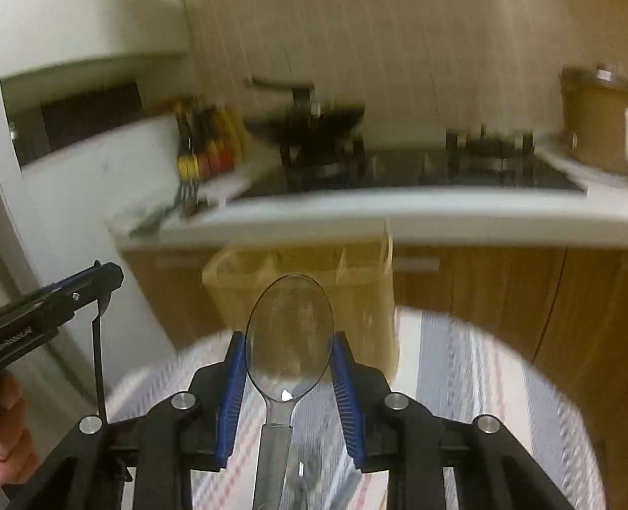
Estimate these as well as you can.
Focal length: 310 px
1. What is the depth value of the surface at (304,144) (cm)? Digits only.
68.6
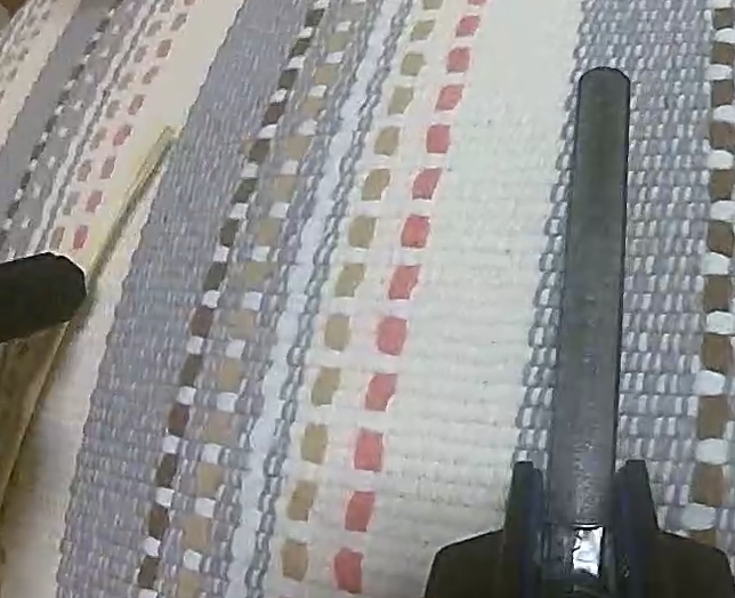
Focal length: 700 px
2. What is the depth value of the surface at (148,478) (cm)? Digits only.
17.3
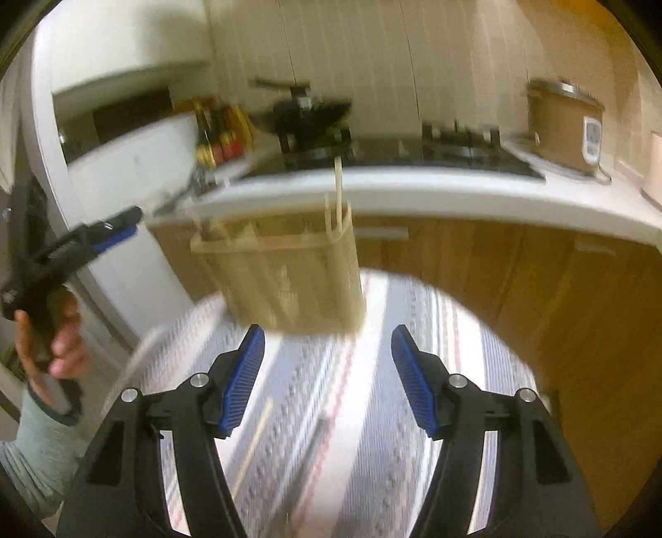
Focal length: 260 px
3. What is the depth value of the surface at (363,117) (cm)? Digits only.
82.8
